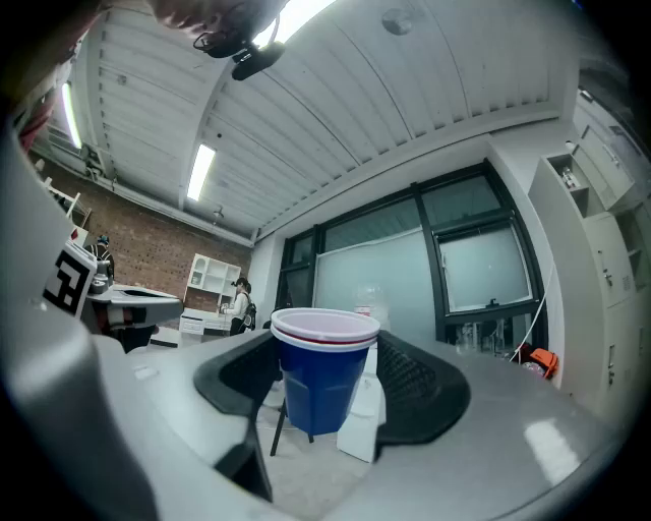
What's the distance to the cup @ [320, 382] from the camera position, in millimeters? Around 69 mm.
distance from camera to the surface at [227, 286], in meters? Around 2.813 m.
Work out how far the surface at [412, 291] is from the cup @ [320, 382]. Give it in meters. Around 1.587 m.
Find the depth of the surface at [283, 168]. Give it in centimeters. Around 183.6 cm.
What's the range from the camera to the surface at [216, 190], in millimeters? Around 2126 mm.
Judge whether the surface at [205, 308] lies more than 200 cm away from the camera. Yep.
